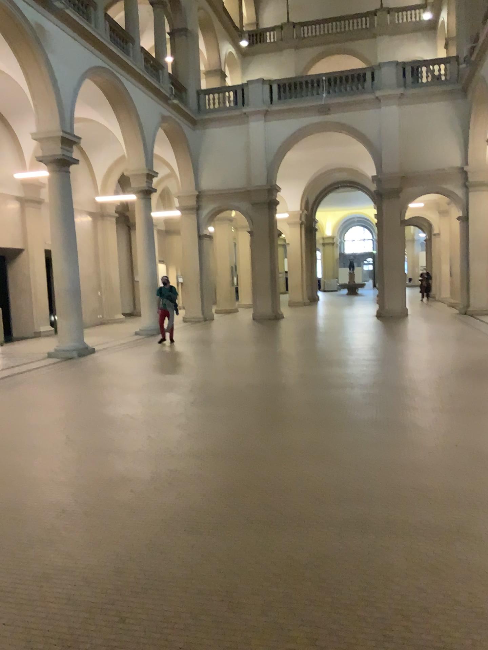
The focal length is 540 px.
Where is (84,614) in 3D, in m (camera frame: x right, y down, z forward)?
(-0.74, 1.39, 2.53)

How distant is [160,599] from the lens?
8.59 ft

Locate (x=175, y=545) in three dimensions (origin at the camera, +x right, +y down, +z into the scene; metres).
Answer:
(-0.39, 1.31, 3.12)

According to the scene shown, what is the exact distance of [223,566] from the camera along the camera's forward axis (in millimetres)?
2879

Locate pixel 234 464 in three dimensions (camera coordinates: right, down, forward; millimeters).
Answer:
(-74, 1197, 4414)

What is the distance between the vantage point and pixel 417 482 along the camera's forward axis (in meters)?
3.89

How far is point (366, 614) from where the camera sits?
96.0 inches

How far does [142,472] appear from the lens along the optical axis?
4336 millimetres

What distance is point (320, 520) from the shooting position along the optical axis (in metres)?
3.36

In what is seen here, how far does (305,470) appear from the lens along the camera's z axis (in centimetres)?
424

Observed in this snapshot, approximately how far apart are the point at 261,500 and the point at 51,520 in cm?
139

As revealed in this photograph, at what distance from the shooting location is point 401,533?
3.16 meters

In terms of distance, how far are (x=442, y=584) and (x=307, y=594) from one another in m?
0.66

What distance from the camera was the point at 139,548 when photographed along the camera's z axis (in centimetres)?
311
